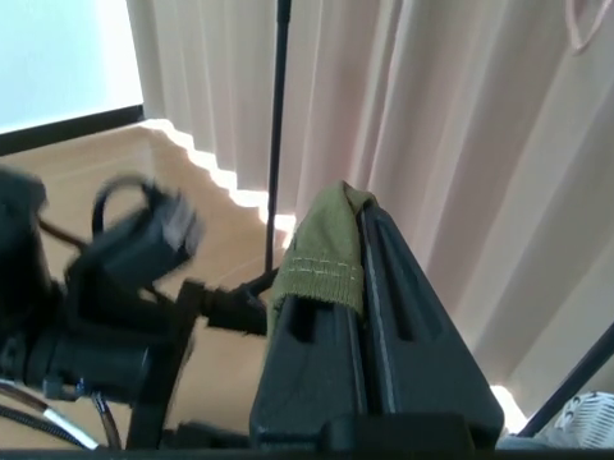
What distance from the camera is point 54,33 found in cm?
158.7

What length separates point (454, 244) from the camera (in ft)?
2.879

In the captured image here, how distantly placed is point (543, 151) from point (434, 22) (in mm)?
278

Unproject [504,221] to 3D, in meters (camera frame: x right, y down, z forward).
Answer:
(0.378, -0.016, 0.776)

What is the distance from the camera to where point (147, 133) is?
5.967ft

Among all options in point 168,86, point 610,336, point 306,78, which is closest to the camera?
point 610,336

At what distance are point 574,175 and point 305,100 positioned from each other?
0.621m

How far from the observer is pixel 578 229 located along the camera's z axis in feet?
2.251

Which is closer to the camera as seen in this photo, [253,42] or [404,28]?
[404,28]

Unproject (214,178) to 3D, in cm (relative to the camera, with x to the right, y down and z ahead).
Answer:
(-34.1, -19.2, 155.4)

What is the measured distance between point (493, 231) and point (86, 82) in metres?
1.716

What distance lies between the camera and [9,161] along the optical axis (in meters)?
1.678

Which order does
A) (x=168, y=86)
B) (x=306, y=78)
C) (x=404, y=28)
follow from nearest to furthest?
(x=404, y=28) < (x=306, y=78) < (x=168, y=86)

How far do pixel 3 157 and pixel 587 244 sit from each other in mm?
2000

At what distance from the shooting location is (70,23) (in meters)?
1.602

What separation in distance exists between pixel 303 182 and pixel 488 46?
1.940 ft

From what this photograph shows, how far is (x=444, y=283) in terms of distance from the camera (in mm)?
960

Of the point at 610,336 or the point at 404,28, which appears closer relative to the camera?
the point at 610,336

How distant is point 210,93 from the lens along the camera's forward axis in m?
1.238

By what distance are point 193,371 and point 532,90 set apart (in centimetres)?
93.6

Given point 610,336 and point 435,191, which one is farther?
point 435,191

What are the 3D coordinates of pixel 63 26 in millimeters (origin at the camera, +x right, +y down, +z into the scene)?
(-925, -777, 1589)

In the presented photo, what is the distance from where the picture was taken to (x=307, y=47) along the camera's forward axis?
937mm
